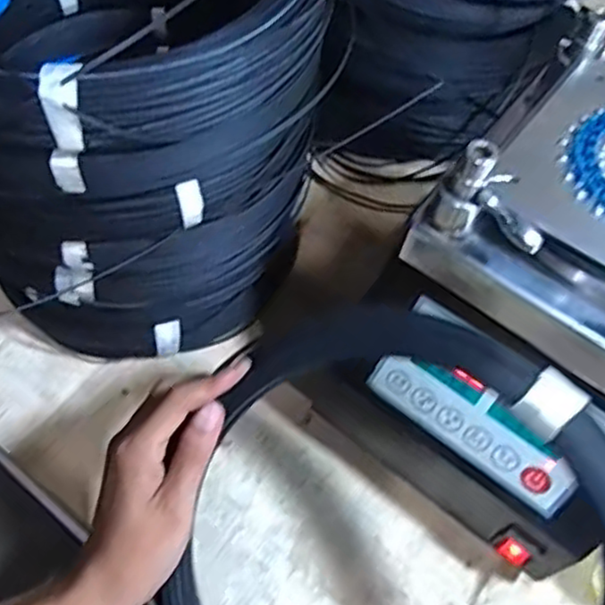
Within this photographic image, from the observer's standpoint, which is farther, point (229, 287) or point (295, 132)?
point (229, 287)

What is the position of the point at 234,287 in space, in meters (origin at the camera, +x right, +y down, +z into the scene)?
(-0.062, -0.014, 0.611)

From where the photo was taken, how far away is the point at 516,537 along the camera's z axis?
0.55 m

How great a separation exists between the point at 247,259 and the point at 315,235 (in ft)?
0.63

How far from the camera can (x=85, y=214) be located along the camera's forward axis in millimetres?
451

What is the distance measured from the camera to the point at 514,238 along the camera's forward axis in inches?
17.63

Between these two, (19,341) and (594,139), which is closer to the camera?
(594,139)

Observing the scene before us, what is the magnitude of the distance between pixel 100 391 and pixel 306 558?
233 mm

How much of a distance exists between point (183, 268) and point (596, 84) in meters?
0.33

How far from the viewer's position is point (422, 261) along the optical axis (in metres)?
0.49

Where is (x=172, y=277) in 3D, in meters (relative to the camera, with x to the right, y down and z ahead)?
(-0.104, -0.020, 0.540)

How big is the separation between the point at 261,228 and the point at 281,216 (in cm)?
2.6

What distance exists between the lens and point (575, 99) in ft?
1.74

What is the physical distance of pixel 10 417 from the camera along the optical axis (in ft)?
2.00

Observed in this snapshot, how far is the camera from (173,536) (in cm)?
40.9

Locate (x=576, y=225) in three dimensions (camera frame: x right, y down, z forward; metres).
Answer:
(0.166, -0.048, 0.448)

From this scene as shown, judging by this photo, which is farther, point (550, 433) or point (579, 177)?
point (579, 177)

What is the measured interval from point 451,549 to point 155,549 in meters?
0.29

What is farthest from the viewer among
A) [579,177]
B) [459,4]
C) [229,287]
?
[459,4]

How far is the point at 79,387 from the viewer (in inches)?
24.83

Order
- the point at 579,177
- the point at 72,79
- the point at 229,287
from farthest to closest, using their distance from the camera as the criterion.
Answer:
the point at 229,287
the point at 579,177
the point at 72,79

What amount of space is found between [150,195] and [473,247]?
215mm

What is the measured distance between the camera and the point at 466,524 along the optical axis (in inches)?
24.26
